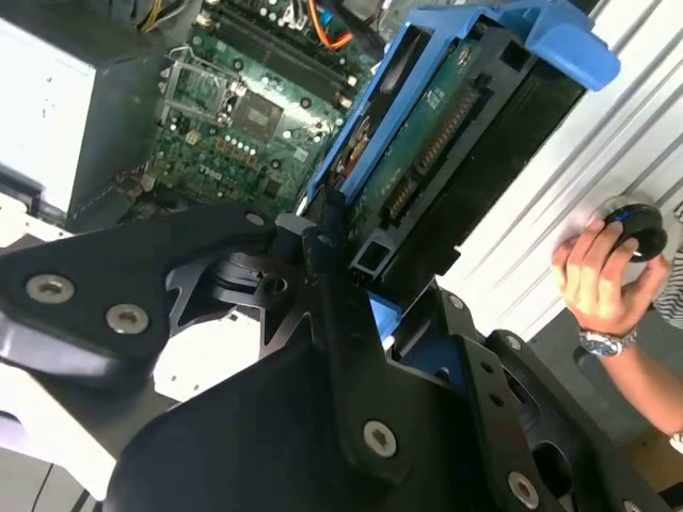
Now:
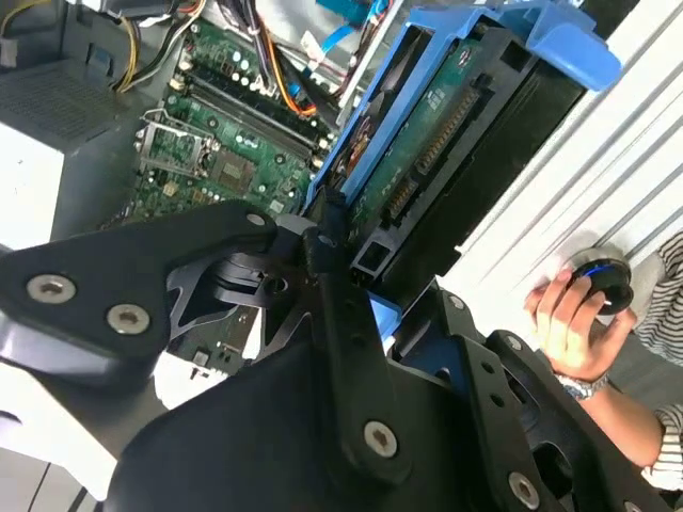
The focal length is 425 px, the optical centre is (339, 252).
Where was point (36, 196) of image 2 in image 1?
[64, 119]
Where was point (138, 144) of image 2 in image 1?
[162, 84]
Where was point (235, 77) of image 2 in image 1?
[263, 12]
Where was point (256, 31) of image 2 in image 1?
out of view
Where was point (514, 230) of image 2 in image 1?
[542, 179]
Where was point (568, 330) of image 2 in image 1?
[598, 279]
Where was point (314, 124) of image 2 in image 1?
[342, 61]
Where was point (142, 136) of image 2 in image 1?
[167, 75]
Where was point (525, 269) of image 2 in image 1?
[552, 221]
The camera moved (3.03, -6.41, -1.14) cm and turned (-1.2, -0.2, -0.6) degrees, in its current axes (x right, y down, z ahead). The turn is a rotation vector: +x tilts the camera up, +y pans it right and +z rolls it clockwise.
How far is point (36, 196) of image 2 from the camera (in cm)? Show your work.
In image 1: (64, 119)
Lens distortion: small
Corrected for the turn = (64, 119) rotated by (1.2, 0.2, 0.6) degrees = (66, 107)
Parallax in y = 107 − 196 = -89 px
Pixels from centre = 107 − 252 = -145 px
Depth = (focal length × move down − pixels from centre × move ahead) / parallax = (425 × (-6.41) − (-145) × (-1.14)) / (-89) = (-2724.25 − 165.3) / (-89) = -2889.55 / (-89) = 32.5 cm
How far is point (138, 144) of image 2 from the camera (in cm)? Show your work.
In image 1: (162, 84)
Lens distortion: small
Corrected for the turn = (162, 84) rotated by (1.2, 0.2, 0.6) degrees = (164, 72)
Parallax in y = 72 − 144 = -72 px
Pixels from centre = 72 − 252 = -180 px
Depth = (focal length × move down − pixels from centre × move ahead) / parallax = (425 × (-6.41) − (-180) × (-1.14)) / (-72) = (-2724.25 − 205.2) / (-72) = -2929.45 / (-72) = 40.7 cm
